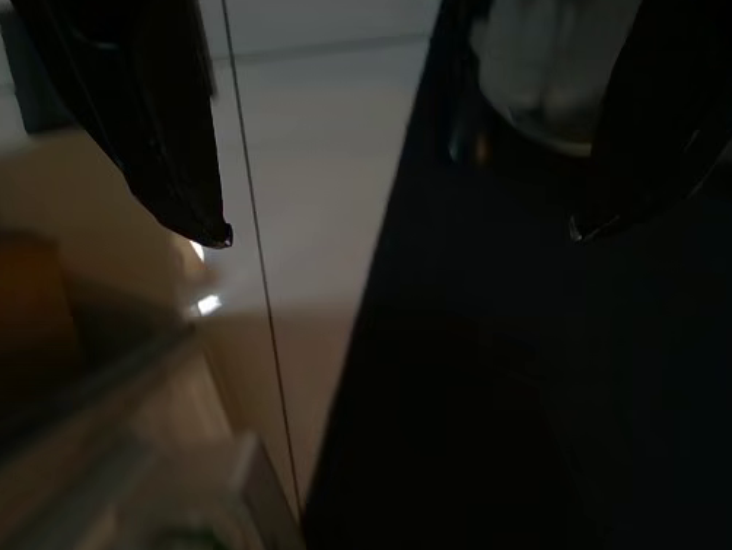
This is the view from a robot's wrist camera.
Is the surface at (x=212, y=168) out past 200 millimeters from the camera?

No

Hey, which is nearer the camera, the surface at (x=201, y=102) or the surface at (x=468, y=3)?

The surface at (x=201, y=102)

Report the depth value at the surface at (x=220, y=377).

752 millimeters

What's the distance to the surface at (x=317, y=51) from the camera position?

673 millimeters

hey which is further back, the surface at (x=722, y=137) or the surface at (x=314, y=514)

The surface at (x=314, y=514)

